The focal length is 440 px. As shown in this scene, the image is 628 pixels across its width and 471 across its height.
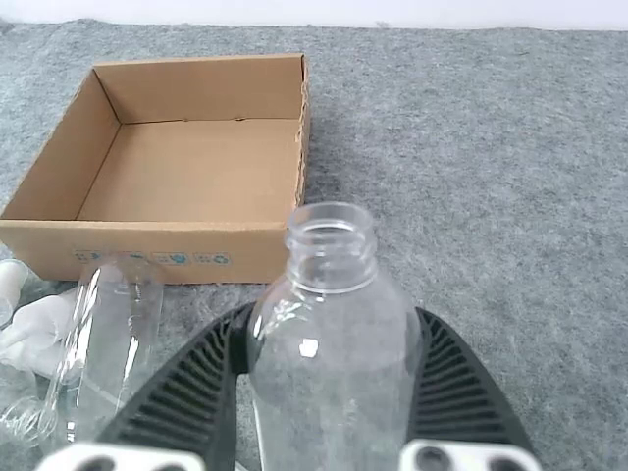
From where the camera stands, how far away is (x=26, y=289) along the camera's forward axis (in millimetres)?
268

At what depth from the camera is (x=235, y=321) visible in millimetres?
114

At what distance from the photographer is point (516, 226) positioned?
27.0cm

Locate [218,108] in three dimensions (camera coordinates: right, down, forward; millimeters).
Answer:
(-85, -104, 359)

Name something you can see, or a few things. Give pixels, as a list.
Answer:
- uncapped bottle [331,255]

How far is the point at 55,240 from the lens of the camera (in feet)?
0.806

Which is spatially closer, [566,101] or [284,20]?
[566,101]

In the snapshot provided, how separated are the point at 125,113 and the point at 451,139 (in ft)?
0.860

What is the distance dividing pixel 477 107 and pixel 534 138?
52 mm

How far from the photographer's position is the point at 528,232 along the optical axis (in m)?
0.267

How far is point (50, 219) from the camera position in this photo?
284 millimetres

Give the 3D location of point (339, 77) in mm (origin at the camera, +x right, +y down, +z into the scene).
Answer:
(14, -143, 396)

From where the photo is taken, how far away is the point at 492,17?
1.474ft

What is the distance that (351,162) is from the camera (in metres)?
0.315

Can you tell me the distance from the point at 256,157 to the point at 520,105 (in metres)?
0.209

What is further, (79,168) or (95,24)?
(95,24)

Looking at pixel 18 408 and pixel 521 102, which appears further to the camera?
pixel 521 102

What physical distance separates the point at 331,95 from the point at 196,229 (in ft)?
0.657
